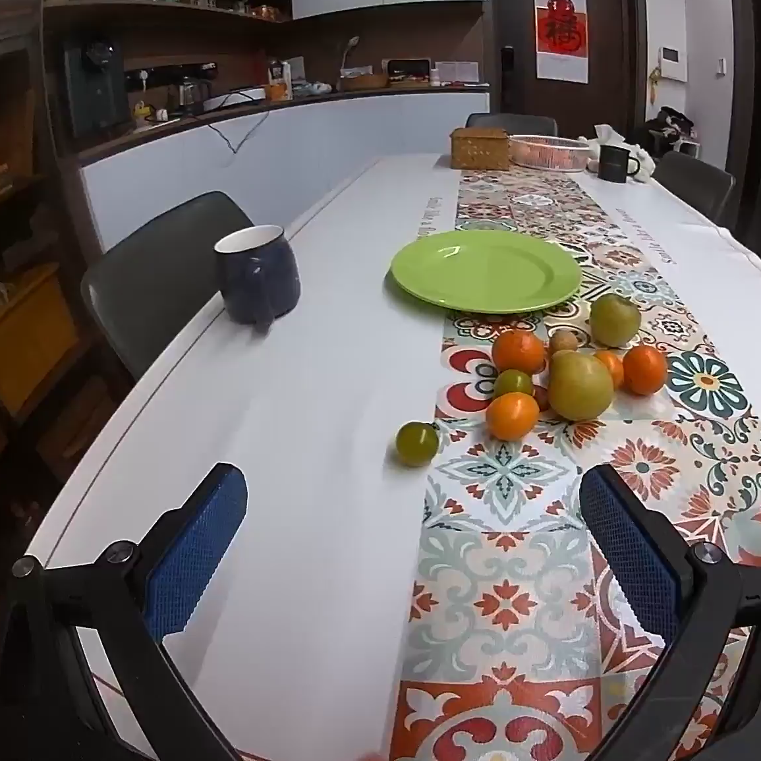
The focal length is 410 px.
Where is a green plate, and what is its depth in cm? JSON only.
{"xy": [470, 271], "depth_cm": 47.1}
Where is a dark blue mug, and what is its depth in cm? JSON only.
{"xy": [258, 277], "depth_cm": 35.9}
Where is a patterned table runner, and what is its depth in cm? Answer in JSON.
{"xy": [525, 646], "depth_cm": 15.7}
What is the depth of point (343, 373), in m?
0.340
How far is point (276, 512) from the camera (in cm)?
23.1
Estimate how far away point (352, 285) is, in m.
0.472
